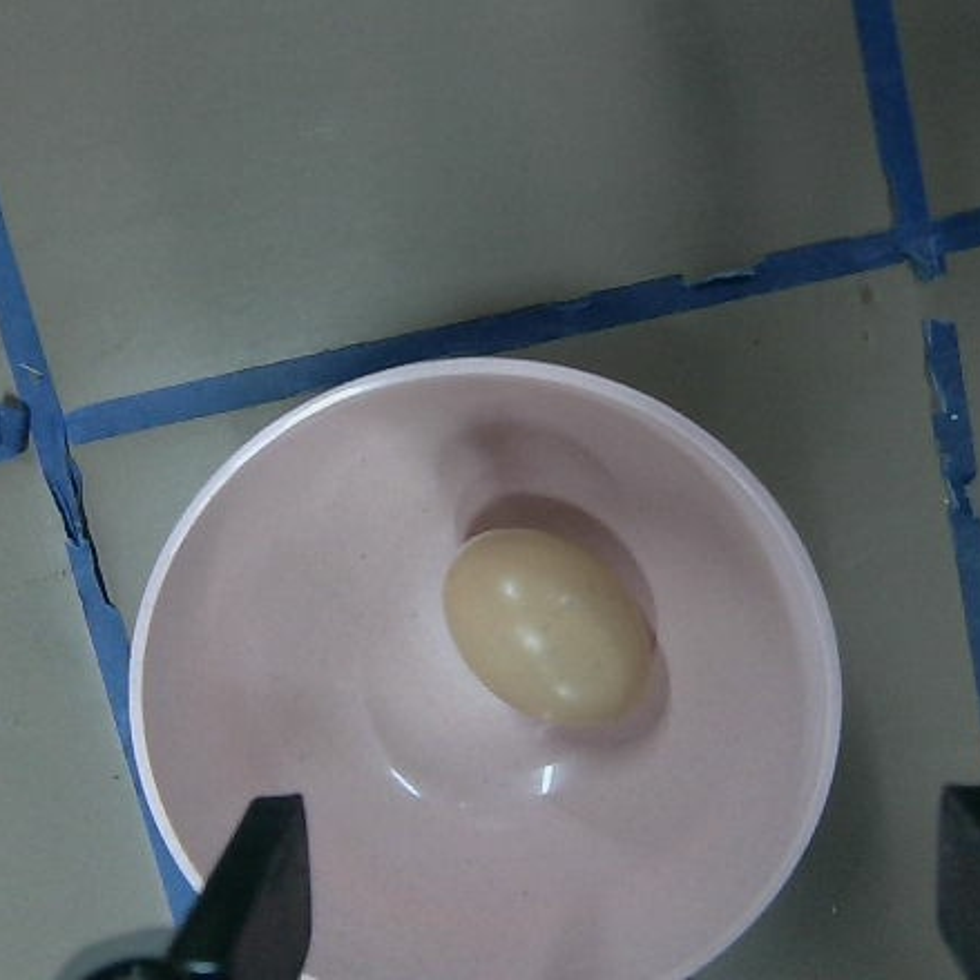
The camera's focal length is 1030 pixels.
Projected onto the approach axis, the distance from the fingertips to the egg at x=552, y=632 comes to 8.6 cm.
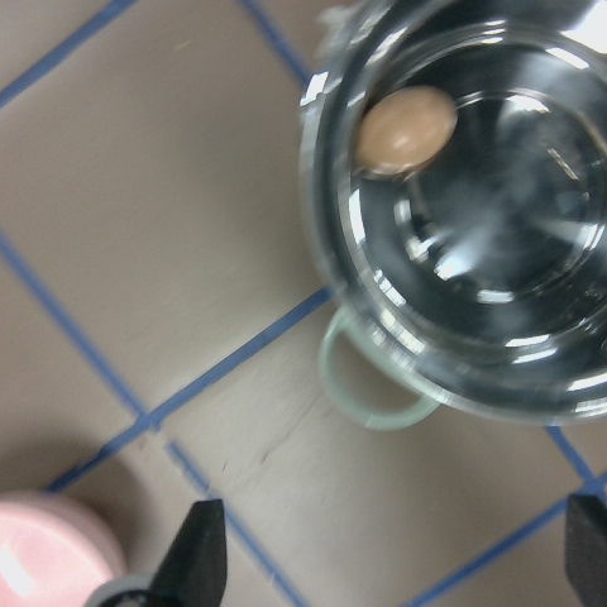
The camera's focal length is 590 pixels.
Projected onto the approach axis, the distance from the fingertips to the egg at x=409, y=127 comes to 19.4 cm.
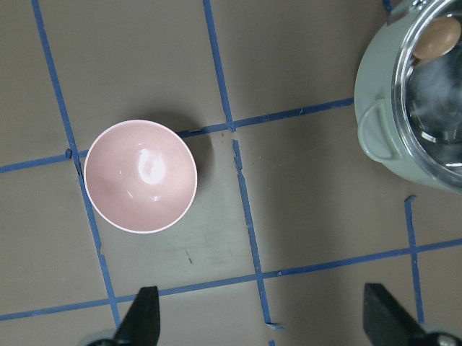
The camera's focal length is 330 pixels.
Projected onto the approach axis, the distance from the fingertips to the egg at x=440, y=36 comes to 25.9 cm.
